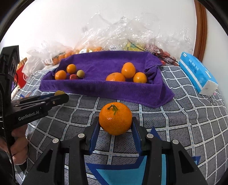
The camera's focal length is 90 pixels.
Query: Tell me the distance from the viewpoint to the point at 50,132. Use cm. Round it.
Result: Depth: 12 centimetres.
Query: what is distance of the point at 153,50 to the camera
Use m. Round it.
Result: 0.29 metres, roughly.
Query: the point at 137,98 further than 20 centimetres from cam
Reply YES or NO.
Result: NO
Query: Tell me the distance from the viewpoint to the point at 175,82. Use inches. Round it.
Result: It's 8 inches away.
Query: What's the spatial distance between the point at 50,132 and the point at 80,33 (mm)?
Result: Roughly 517 millimetres in a straight line.
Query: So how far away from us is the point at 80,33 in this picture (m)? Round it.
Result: I'd estimate 0.38 metres.
